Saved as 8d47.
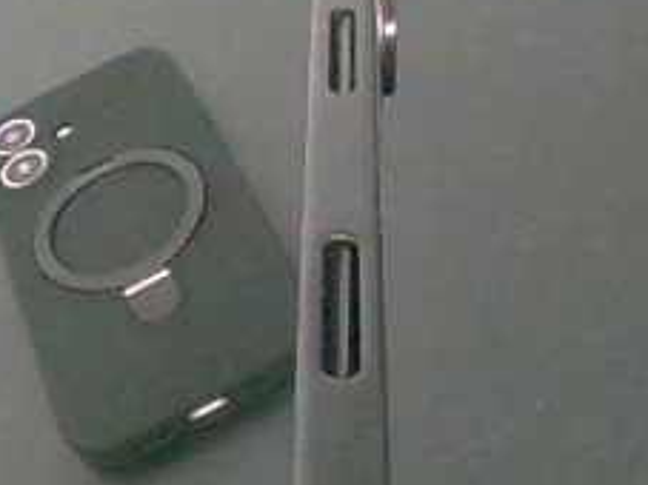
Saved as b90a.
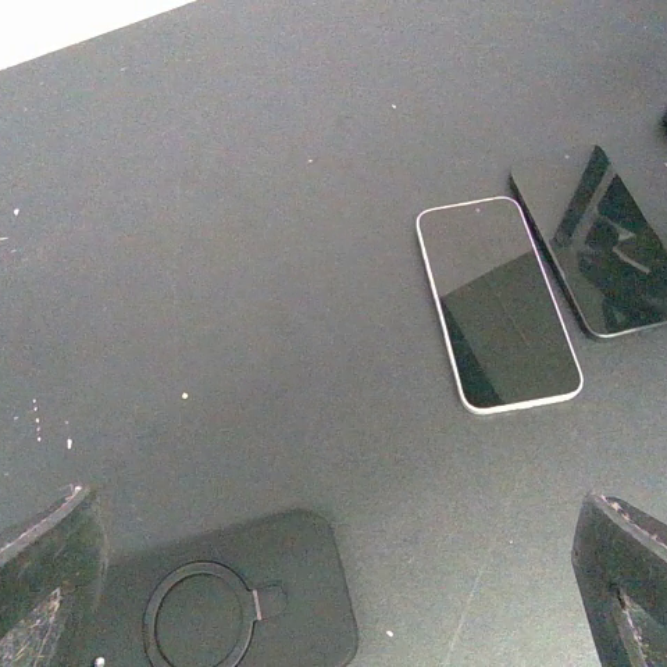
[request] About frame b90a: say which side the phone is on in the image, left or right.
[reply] right
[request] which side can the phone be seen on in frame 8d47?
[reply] left
